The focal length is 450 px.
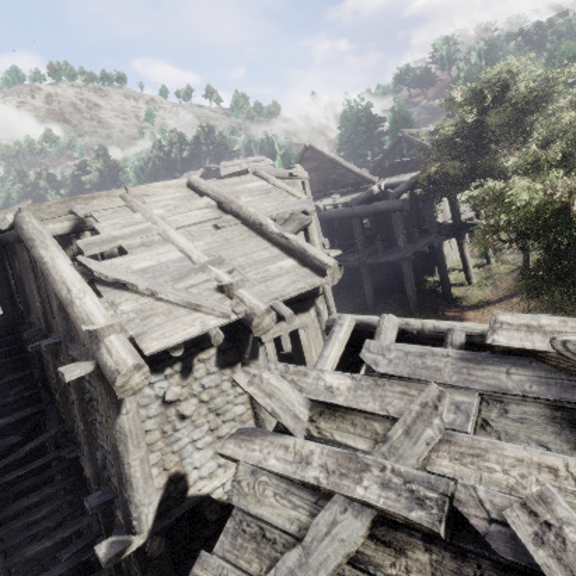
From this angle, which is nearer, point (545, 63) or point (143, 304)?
point (143, 304)

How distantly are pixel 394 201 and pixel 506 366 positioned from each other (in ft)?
54.1

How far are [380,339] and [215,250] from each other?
6107 mm

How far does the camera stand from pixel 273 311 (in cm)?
859

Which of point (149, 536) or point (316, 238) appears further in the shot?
point (316, 238)

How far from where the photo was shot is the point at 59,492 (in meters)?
16.4

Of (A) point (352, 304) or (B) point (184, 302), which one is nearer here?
(B) point (184, 302)

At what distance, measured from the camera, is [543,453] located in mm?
3490

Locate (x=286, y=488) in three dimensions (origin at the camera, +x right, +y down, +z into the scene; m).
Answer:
(-0.01, 1.81, 4.43)

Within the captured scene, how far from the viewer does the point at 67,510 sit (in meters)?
11.4

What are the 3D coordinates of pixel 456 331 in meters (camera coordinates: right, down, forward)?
(1.70, 0.41, 4.63)

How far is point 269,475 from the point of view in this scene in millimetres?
4611

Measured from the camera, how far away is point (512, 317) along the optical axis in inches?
166

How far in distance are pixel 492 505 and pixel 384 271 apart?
20755mm

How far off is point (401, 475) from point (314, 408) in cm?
126

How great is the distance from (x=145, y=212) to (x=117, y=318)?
4.37 m

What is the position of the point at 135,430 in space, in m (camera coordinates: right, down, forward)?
(-2.50, 2.28, 7.70)

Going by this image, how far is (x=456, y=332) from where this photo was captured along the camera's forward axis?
462 cm

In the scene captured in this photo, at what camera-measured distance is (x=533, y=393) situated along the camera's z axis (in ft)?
12.4

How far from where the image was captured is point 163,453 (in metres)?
8.14

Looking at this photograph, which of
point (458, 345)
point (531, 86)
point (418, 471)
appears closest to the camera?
point (418, 471)

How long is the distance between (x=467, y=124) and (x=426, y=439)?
16.8 meters

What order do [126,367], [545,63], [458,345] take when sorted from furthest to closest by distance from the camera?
[545,63] → [126,367] → [458,345]
